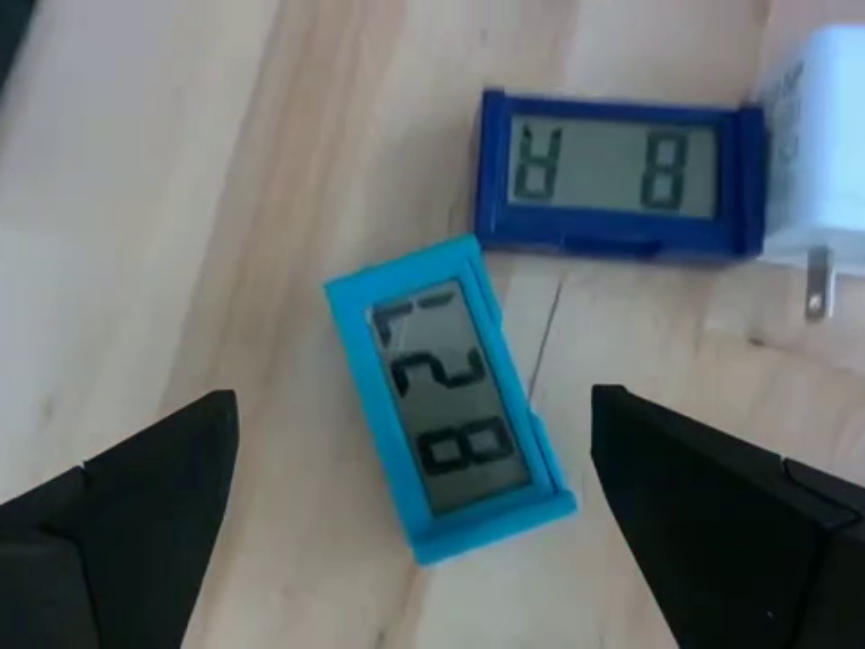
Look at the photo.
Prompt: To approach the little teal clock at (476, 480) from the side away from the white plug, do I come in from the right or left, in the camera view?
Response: Left.

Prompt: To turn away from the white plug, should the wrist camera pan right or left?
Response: Left.

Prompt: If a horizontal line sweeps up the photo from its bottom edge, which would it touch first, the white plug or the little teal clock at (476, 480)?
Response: The little teal clock.

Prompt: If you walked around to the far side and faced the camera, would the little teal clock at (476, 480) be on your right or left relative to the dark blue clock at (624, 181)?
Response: Right.

